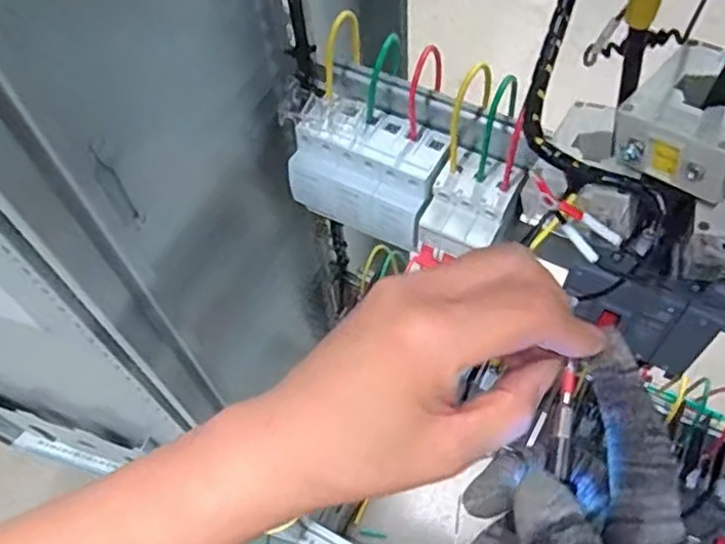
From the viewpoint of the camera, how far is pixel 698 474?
61.1cm

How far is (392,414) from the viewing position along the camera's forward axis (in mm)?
229

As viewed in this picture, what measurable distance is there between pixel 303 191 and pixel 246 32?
126mm

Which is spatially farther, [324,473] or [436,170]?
[436,170]

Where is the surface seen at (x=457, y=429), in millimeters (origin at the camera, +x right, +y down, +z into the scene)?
(35, 58, 241)

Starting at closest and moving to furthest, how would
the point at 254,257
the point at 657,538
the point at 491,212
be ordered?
the point at 657,538 < the point at 491,212 < the point at 254,257

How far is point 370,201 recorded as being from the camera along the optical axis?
490mm

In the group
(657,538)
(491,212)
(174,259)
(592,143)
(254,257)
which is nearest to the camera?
(657,538)

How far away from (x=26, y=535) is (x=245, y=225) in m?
0.350

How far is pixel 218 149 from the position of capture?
526 mm

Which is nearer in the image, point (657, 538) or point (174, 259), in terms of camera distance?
point (657, 538)

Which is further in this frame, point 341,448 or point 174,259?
point 174,259

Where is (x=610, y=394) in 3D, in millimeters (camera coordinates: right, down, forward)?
(95, 47, 248)

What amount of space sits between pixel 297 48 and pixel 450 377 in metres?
0.349

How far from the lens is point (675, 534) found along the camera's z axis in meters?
0.218

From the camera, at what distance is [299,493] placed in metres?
0.247

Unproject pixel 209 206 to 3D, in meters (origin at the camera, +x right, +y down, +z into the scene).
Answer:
(-0.125, -0.053, 0.542)

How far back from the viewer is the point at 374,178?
0.481 meters

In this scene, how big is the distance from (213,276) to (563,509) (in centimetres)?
42.8

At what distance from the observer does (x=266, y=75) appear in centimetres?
53.8

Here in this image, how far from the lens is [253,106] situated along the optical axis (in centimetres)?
54.1

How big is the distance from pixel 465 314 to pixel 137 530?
15.6 cm

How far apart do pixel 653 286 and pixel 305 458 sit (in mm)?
267
